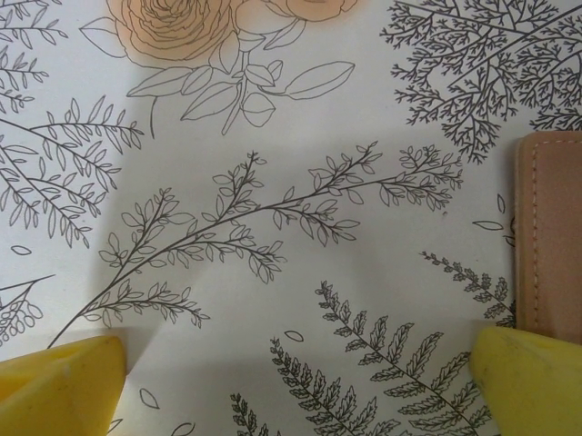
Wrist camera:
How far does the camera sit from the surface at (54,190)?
Roughly 10.0 centimetres.
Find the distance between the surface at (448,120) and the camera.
It's about 9.7 centimetres away.
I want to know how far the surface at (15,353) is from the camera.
Estimated at 9.7 centimetres.
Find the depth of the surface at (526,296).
The camera is 9.0 centimetres from the surface at (526,296).
